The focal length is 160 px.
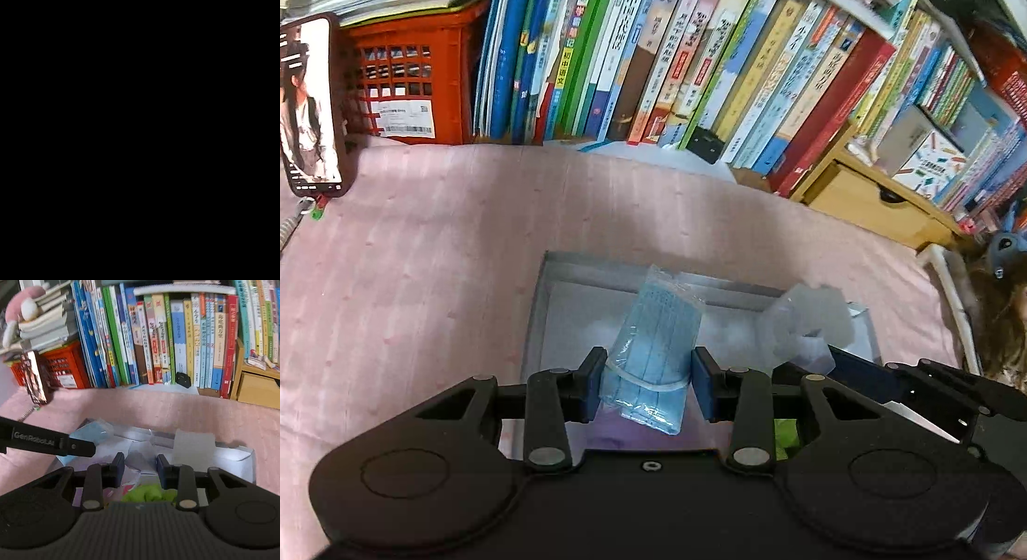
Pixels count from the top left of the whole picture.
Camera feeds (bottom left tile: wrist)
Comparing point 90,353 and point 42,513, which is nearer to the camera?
point 42,513

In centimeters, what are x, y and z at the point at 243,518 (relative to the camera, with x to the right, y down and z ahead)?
(3.7, 3.5, 4.2)

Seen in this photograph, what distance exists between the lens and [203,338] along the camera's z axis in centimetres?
30.2

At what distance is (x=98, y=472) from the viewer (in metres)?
0.085

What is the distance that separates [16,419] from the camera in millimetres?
395

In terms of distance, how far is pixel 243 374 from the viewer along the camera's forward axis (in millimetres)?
284

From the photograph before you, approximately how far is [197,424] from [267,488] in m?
0.178

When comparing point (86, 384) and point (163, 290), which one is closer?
point (163, 290)

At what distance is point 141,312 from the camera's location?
0.293 m

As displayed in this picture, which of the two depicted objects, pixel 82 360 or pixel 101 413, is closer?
pixel 101 413

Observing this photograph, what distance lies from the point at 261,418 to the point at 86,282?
46.4 cm

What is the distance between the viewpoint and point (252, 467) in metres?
0.192

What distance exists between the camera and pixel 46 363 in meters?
0.399

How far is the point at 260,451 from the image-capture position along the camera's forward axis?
0.231m

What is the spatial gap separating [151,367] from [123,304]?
0.548ft

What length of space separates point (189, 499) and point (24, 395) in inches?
24.56

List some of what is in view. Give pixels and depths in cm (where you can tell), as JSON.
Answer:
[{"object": "box", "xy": [237, 455], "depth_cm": 22.0}, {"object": "clear plastic pack", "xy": [193, 449]}]

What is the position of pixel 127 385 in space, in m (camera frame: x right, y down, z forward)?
(-0.034, -0.093, 0.436)
